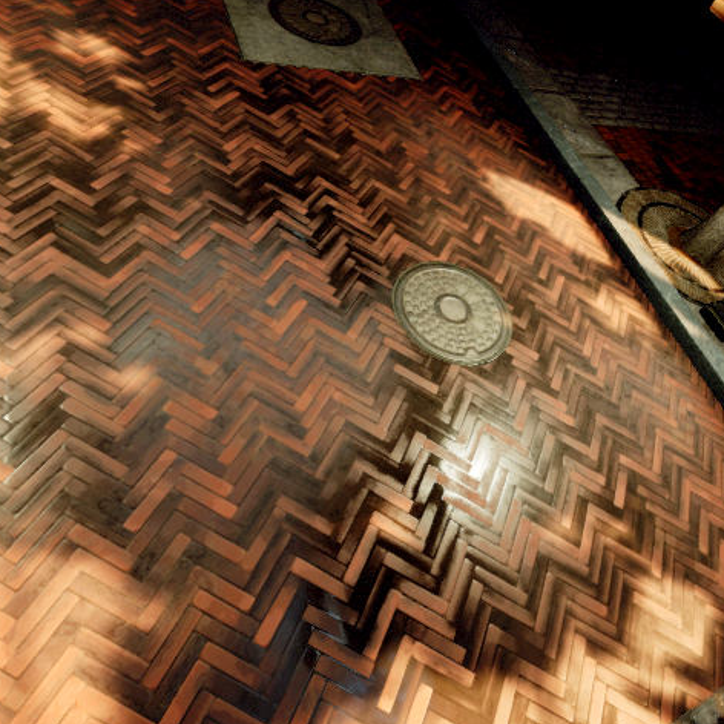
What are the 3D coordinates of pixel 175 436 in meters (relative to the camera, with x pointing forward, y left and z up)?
(2.95, 1.06, -0.43)

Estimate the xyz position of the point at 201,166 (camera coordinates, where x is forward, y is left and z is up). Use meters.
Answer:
(4.16, 1.29, 1.60)

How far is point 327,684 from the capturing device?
2454mm

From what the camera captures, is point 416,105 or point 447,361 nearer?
point 447,361

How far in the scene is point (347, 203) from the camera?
434 centimetres

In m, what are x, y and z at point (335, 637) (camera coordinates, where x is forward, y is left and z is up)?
(2.57, 0.13, -1.43)

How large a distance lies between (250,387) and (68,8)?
4309mm

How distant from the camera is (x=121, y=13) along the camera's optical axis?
501 centimetres

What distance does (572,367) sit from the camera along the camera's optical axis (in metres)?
3.94

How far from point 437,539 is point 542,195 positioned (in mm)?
3918

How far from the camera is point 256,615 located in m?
2.55

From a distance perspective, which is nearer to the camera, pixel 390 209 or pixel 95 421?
pixel 95 421

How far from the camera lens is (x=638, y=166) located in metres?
5.79

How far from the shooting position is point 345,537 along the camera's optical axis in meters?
2.84

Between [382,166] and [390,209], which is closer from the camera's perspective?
[390,209]

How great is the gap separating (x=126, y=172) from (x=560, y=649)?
14.6 feet

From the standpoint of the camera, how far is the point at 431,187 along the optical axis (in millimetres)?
4748

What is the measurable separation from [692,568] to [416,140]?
4.55 m

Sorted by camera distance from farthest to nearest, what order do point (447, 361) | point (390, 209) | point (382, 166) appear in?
point (382, 166), point (390, 209), point (447, 361)

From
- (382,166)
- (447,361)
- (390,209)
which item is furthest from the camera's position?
(382,166)

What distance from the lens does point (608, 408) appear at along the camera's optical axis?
3.79 metres

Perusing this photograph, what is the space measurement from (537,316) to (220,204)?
278cm

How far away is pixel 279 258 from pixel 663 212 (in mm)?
4411
